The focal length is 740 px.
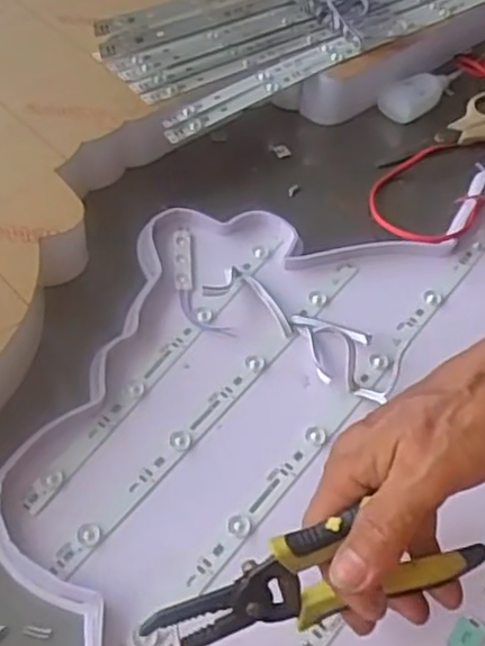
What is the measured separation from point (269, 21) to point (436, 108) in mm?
186

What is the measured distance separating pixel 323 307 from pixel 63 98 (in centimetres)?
27.8

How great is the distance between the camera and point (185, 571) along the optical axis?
425 millimetres

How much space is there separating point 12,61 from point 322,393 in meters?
0.40

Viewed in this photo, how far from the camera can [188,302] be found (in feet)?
1.77

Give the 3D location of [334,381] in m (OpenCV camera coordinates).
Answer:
(0.061, 0.037, 0.504)

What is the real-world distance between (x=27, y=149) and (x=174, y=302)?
0.17 meters

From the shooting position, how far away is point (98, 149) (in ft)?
1.91

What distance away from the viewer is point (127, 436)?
0.47m

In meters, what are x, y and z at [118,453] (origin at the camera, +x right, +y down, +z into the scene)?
(-0.076, 0.078, 0.463)

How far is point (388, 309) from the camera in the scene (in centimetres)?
55.8

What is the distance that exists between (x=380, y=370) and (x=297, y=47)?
33.6 cm

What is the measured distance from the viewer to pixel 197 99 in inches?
24.60

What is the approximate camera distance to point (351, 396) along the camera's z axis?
1.642 feet

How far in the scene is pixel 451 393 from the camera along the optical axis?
0.33m

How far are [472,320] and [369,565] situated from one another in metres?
0.27

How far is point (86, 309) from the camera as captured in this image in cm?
54.6

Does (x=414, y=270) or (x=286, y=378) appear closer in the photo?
(x=286, y=378)

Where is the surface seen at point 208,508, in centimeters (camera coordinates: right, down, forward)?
(-2.0, 10.6, 44.7)
